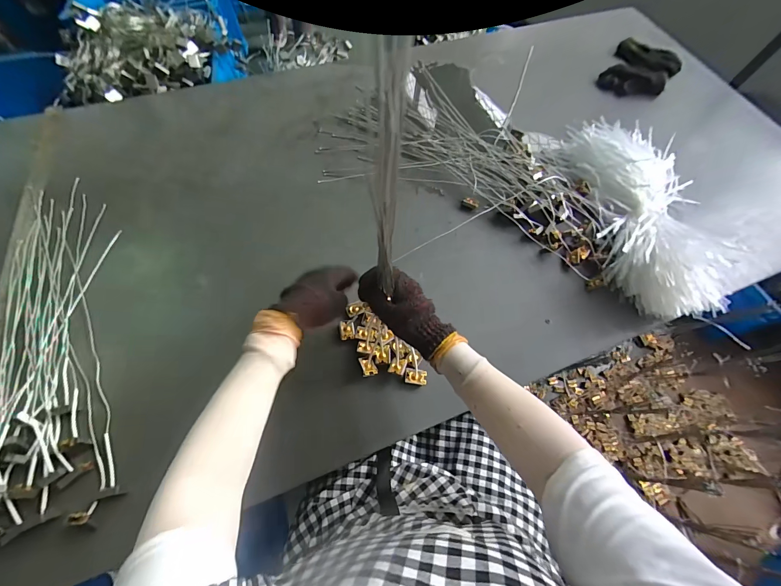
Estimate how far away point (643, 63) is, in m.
0.936
